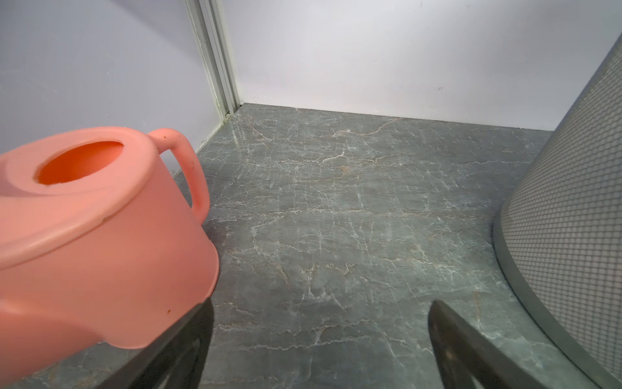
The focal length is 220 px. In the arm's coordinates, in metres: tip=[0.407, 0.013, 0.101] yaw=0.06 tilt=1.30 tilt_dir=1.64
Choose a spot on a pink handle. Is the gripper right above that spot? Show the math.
Pink handle: at (167, 138)
Spot straight below the gripper: (313, 369)
Gap right in the picture ≈ -0.111 m
Gap up in the picture ≈ 0.115 m
Picture right, in the arm's axes = (cos(yaw), sin(yaw)) = (cos(0.06), sin(0.06)) = (0.998, 0.060)
Picture up, in the arm's axes = (-sin(yaw), cos(yaw)) = (-0.060, 0.998)
Move = gap right × picture right + gap up × picture up = -0.111 × (0.998, 0.060) + 0.115 × (-0.060, 0.998) = (-0.118, 0.108) m
Target = tip + move = (0.407, 0.013) + (-0.118, 0.108) = (0.289, 0.121) m
Distance to move = √((-0.118)² + 0.108²) = 0.160 m
Lined up (within 0.02 m)? 0.160 ≥ 0.02, so no
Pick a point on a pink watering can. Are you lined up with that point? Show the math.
Pink watering can: at (109, 255)
Spot straight below the gripper: (313, 369)
Gap right in the picture ≈ -0.101 m
Gap up in the picture ≈ 0.024 m
Picture right, in the arm's axes = (cos(yaw), sin(yaw)) = (cos(0.06), sin(0.06)) = (0.998, 0.060)
Picture up, in the arm's axes = (-sin(yaw), cos(yaw)) = (-0.060, 0.998)
Move = gap right × picture right + gap up × picture up = -0.101 × (0.998, 0.060) + 0.024 × (-0.060, 0.998) = (-0.102, 0.018) m
Target = tip + move = (0.407, 0.013) + (-0.102, 0.018) = (0.305, 0.031) m
Distance to move = √((-0.102)² + 0.018²) = 0.104 m
Lined up (within 0.02 m)? 0.104 ≥ 0.02, so no
